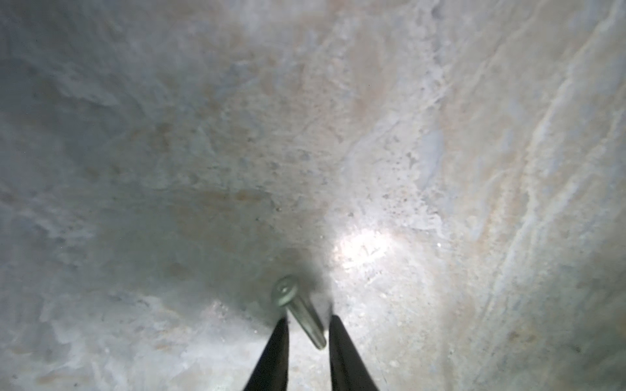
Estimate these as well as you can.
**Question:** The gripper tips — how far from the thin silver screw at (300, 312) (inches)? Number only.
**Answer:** 0.3

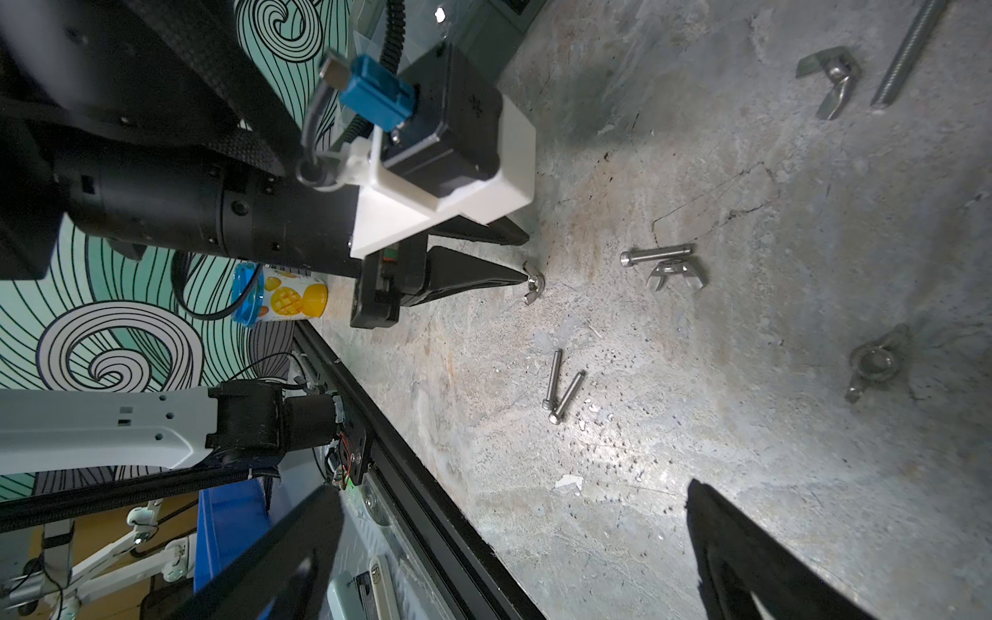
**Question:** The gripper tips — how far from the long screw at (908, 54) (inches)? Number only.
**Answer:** 7.9

